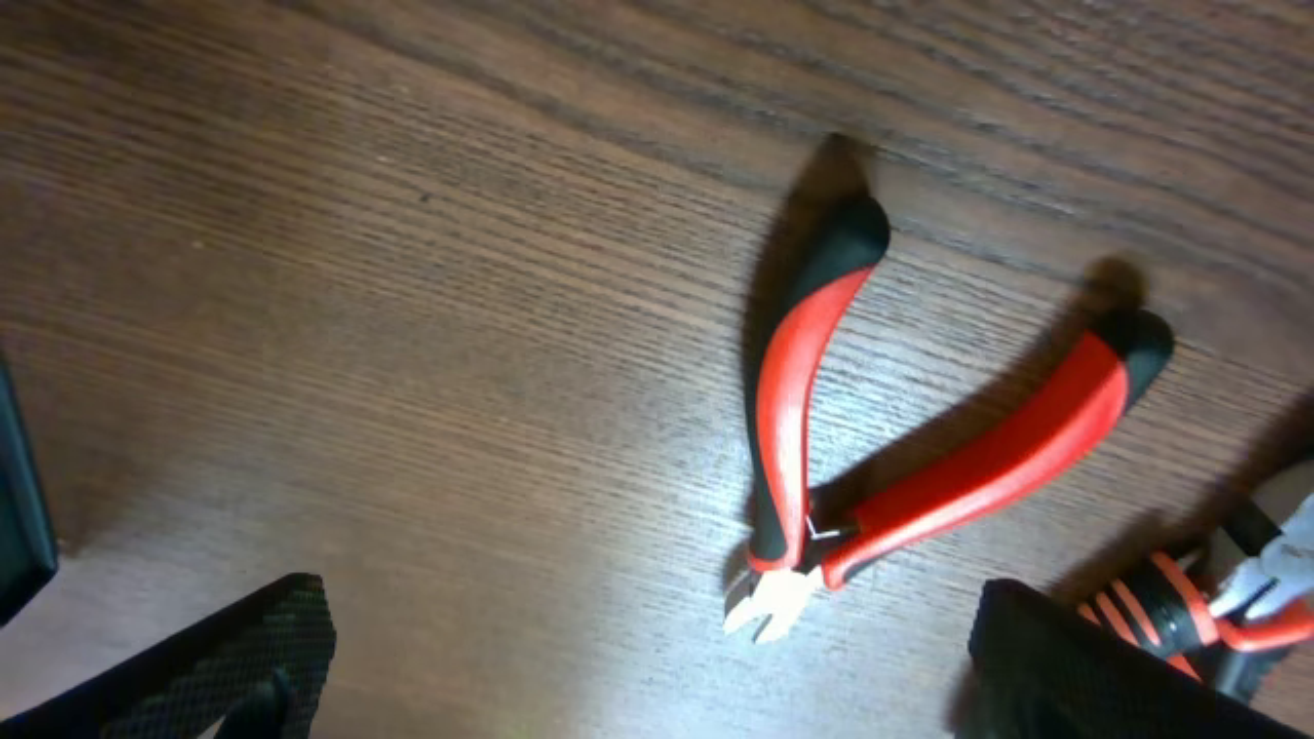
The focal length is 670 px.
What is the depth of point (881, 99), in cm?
10.3
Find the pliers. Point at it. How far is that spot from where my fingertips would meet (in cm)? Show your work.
Where the fingertips would meet: at (649, 612), depth ≈ 9.5 cm
Pliers: at (1206, 606), depth ≈ 14.0 cm
Forward = object depth - fingertip depth = 14.0 - 9.5 = 4.5 cm
Right of the fingertips ≈ 11.8 cm
Down from the fingertips ≈ 1.6 cm
Total distance = √(forward² + right² + down²) = √(4.5² + 11.8² + 1.6²) = 12.7 cm
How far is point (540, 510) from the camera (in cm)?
15.5
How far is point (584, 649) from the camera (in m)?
0.183
